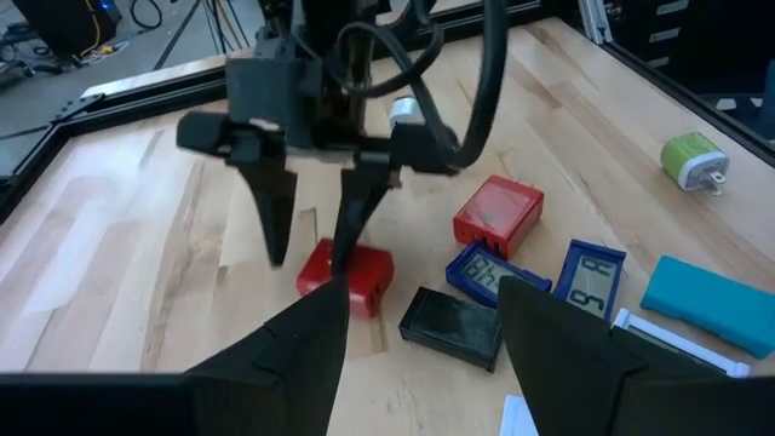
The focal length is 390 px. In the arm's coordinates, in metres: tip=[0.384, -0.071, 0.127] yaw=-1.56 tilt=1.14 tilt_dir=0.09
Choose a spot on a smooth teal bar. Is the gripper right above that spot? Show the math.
Smooth teal bar: pixel (711, 302)
Going straight down, the gripper lands: below the picture
Error right in the picture ≈ 0.154 m
Error up in the picture ≈ 0.062 m
Picture right, in the arm's axes = (cos(yaw), sin(yaw)) = (cos(-1.56), sin(-1.56)) = (0.011, -1.000)
Picture up, in the arm's axes = (-sin(yaw), cos(yaw)) = (1.000, 0.011)
Move = error right × picture right + error up × picture up = 0.154 × (0.011, -1.000) + 0.062 × (1.000, 0.011) = (0.064, -0.153) m
Target = tip + move = (0.384, -0.071) + (0.064, -0.153) = (0.448, -0.224) m
Distance to move = √(0.064² + (-0.153)²) = 0.166 m
Lined up (within 0.02 m)? 0.166 ≥ 0.02, so no
